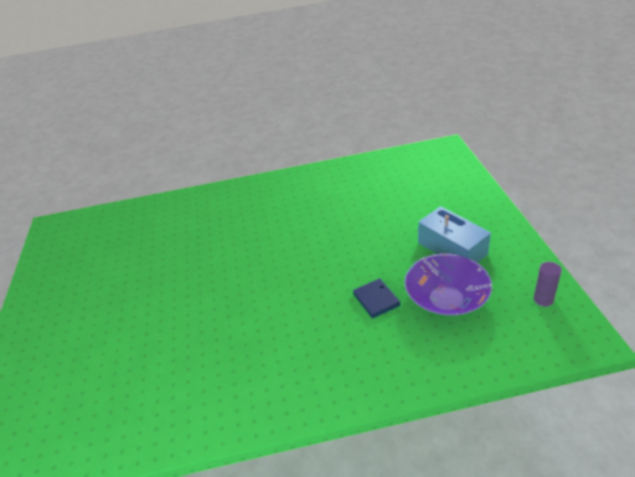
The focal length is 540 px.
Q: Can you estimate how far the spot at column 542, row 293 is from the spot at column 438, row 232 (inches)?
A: 10
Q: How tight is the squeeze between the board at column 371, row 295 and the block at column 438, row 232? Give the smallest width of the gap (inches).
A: 6
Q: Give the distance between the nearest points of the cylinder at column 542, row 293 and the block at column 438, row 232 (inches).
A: 5
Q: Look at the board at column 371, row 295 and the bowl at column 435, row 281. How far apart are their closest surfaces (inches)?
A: 1
